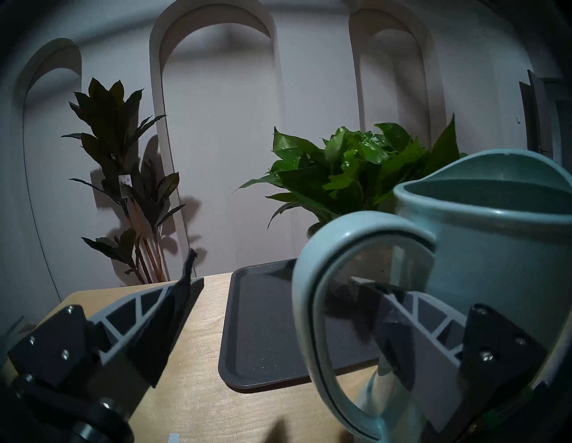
Say the depth of the spot at pixel (371, 55). Report lengths in m. A rough figure will do. Number only. Answer: 1.6
does the spot at pixel (139, 80) exceed 0.7 m in distance from the camera
Answer yes or no. Answer: yes
Distance, the spot at pixel (326, 96) to the spot at pixel (239, 206)? Report lengths in m. A rough figure will do. Number only. Answer: 1.0
Is it the spot at pixel (393, 306) or the spot at pixel (259, 349) that's farther from the camera? Answer: spot at pixel (259, 349)
Which of the spot at pixel (326, 96) and the spot at pixel (239, 206) is the camera farther from? Answer: spot at pixel (239, 206)
So how far away from us is the spot at pixel (293, 224) in this picture? Report lengths in m. A rough figure will do. Number only. Answer: 1.6
For the log: distance between the spot at pixel (371, 55) and the spot at pixel (259, 349)? Report lengths in m. A rough figure will do. Number only. Answer: 2.1
